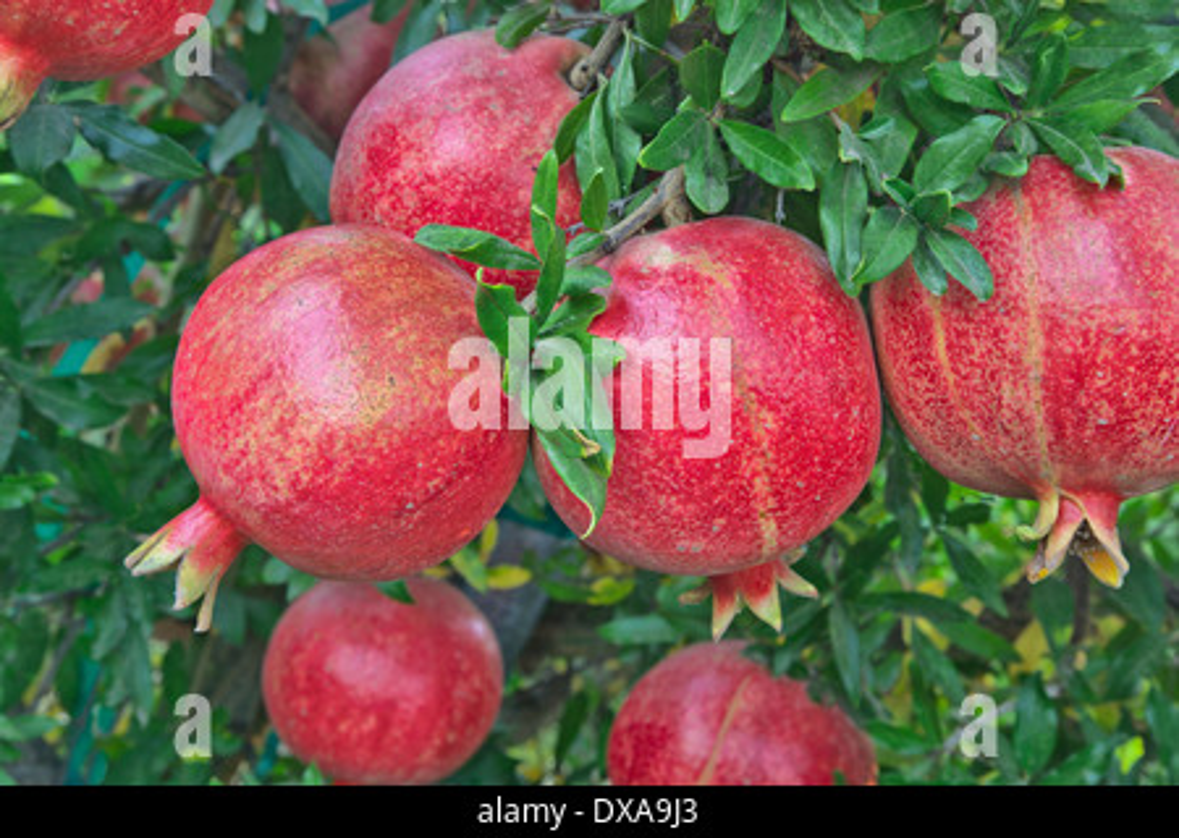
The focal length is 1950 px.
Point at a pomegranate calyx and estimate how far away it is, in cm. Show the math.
Pixel: (192, 556)
Edge pixels: (174, 606), (208, 504)
Span in the image = √((208 − 174)² + (606 − 504)²) = 108 px
Actual span ≈ 2.7 cm
Depth = focal length × actual span ÷ span in the image = 1950 × 2.7 ÷ 108 = 48.8 cm
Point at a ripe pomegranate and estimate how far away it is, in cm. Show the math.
Pixel: (766, 417)
Edge pixels: (713, 627), (745, 218)
Span in the image = √((745 − 713)² + (627 − 218)²) = 410 px
Actual span ≈ 10.2 cm
Depth = focal length × actual span ÷ span in the image = 1950 × 10.2 ÷ 410 = 48.5 cm
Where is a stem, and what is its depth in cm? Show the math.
Pixel: (637, 216)
Edge pixels: (569, 263), (682, 176)
Span in the image = √((682 − 569)² + (263 − 176)²) = 143 px
Actual span ≈ 3.7 cm
Depth = focal length × actual span ÷ span in the image = 1950 × 3.7 ÷ 143 = 50.5 cm
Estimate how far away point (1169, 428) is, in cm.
48.6
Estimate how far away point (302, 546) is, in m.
0.485
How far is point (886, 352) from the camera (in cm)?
51.7
